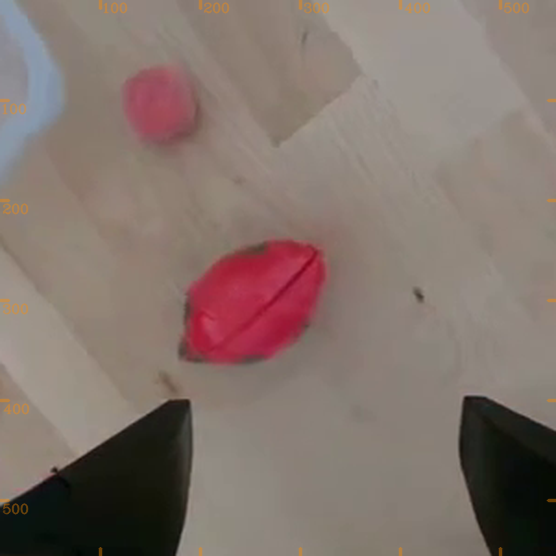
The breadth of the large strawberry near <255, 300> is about 5.5 cm.
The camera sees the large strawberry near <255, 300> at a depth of 24.2 cm.
